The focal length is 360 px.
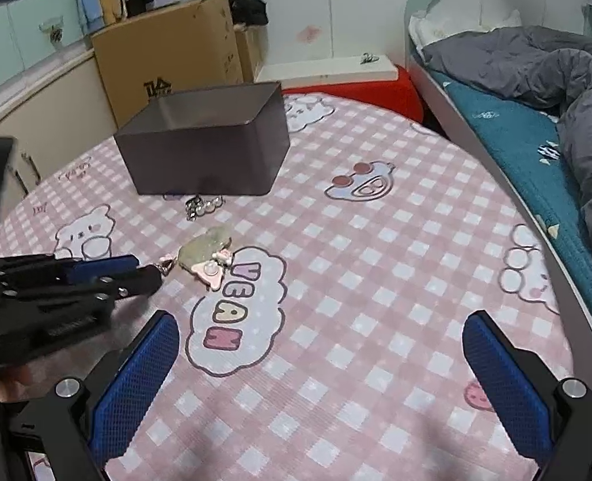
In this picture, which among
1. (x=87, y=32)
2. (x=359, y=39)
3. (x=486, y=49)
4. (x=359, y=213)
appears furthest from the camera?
(x=359, y=39)

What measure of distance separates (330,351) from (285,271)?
6.7cm

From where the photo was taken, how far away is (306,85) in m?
1.439

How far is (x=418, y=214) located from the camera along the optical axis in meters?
0.257

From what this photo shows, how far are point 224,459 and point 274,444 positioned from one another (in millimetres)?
27

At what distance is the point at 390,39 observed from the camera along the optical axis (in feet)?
5.067

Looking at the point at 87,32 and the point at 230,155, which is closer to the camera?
the point at 230,155

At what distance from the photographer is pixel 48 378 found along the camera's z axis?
0.612ft

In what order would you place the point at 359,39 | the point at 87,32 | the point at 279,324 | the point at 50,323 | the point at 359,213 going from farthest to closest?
1. the point at 359,39
2. the point at 87,32
3. the point at 359,213
4. the point at 279,324
5. the point at 50,323

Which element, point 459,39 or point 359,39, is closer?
point 459,39

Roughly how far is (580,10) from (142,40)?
2226 millimetres

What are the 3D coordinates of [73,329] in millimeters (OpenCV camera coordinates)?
(-105, 43, 140)

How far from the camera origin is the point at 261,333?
202 mm

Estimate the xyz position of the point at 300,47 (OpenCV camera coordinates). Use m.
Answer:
(0.010, -0.966, 1.603)

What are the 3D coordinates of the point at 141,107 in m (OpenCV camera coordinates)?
(-0.558, -0.459, 1.119)

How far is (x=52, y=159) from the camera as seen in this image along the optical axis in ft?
2.813

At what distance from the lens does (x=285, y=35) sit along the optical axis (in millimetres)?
1563

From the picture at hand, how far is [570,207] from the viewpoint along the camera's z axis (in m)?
0.598

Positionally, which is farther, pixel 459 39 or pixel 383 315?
pixel 459 39

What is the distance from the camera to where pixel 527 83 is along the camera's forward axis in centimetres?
91.0

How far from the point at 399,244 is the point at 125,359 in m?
0.195

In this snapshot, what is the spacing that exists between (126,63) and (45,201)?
881 mm

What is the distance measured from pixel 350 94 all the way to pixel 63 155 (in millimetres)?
1145
